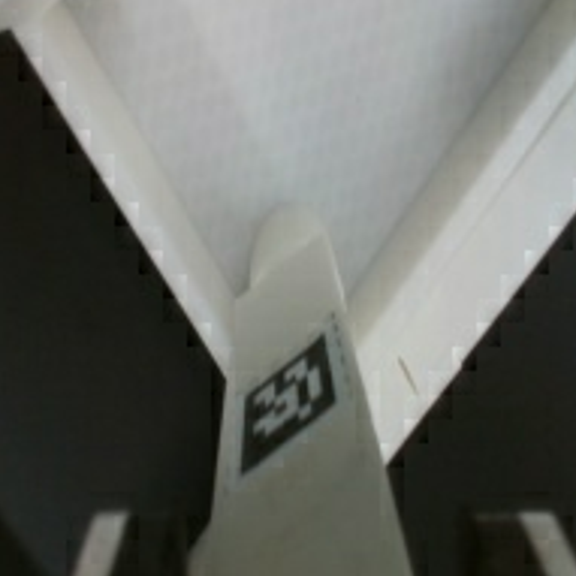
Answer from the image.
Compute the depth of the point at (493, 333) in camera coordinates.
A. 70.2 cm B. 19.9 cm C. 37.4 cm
B. 19.9 cm
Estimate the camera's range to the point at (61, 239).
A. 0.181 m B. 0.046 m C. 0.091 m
A. 0.181 m
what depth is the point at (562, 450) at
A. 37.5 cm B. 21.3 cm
B. 21.3 cm
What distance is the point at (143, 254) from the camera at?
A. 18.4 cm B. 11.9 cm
A. 18.4 cm
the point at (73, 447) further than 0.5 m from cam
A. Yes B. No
B. No
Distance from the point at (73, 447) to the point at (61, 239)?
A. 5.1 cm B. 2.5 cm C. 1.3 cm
A. 5.1 cm
